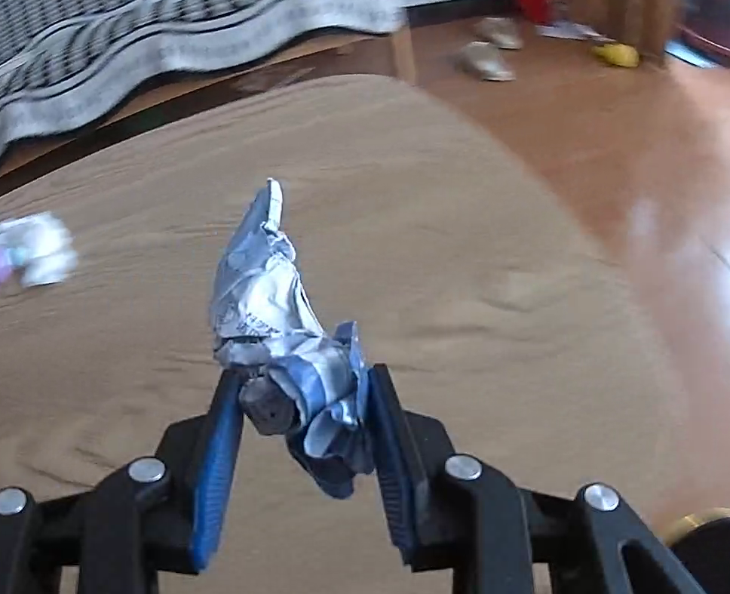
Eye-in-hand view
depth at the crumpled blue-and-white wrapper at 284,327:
5.2 inches.
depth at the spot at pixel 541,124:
46.3 inches.
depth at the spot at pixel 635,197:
37.3 inches.
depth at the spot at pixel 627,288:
9.9 inches.
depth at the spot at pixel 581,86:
52.0 inches.
